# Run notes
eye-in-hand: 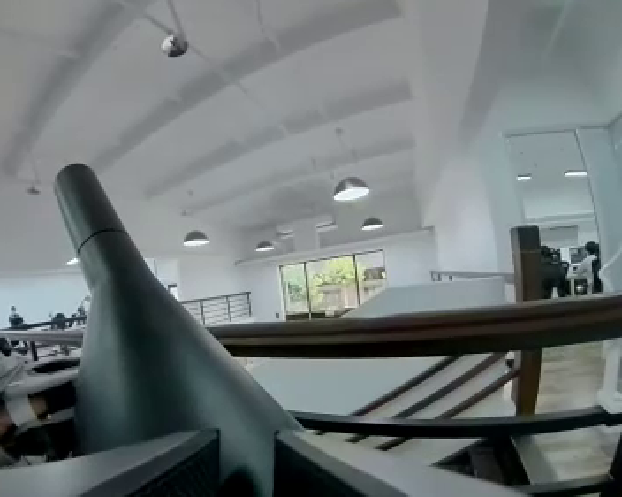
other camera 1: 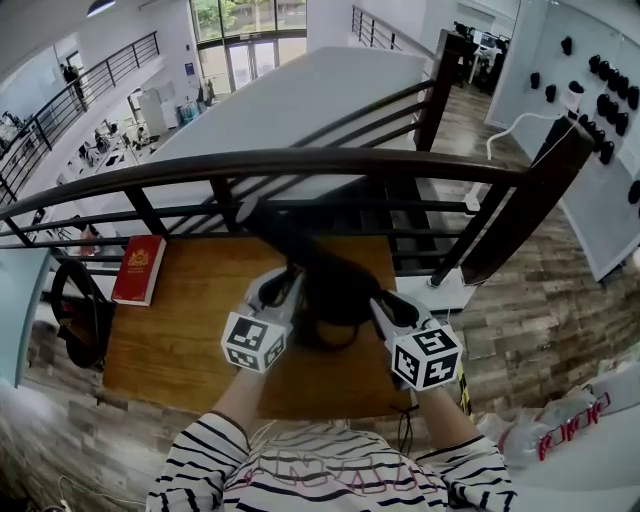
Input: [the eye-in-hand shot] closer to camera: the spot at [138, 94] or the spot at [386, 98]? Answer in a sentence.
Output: Depth-wise, of the spot at [138, 94] and the spot at [386, 98], the nearer is the spot at [138, 94].
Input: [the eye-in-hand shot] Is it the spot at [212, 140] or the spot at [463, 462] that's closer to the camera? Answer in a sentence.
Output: Of the spot at [212, 140] and the spot at [463, 462], the one in front from the camera's view is the spot at [463, 462].
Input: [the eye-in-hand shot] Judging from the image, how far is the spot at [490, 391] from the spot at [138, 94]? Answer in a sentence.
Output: The spot at [490, 391] and the spot at [138, 94] sit about 4.93 metres from each other.
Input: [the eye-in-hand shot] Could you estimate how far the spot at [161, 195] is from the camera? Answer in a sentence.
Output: The spot at [161, 195] appears at a camera distance of 5.30 metres.
